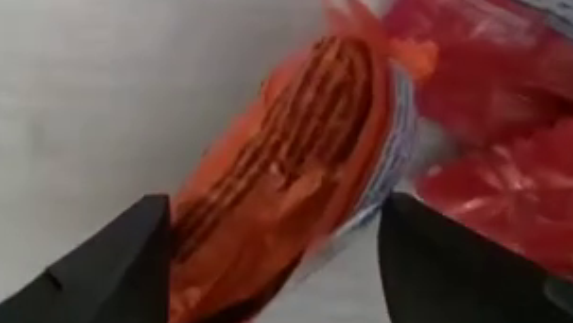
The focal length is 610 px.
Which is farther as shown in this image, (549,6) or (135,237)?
(549,6)

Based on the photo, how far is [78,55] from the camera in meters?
0.12

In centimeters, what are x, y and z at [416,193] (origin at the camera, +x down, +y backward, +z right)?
(0.6, -12.3, 2.5)

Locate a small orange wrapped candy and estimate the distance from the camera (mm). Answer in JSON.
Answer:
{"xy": [286, 172], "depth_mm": 99}

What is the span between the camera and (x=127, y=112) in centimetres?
12.0

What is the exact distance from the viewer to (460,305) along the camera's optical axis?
8.2 centimetres

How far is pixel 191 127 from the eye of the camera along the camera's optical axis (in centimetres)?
12.1

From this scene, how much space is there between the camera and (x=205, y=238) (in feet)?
0.33

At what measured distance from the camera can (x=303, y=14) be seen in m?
0.12

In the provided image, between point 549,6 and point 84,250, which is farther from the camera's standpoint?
point 549,6

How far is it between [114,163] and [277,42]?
0.04 m

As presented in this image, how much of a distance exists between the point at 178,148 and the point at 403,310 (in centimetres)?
5.3

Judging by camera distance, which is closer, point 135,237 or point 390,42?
point 135,237

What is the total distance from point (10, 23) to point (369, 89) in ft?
0.23

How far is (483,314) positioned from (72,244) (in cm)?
8.5

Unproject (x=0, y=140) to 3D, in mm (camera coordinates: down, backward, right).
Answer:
(-4, -121, -59)

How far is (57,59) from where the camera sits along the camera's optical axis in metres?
0.12

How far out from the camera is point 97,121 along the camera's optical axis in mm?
121
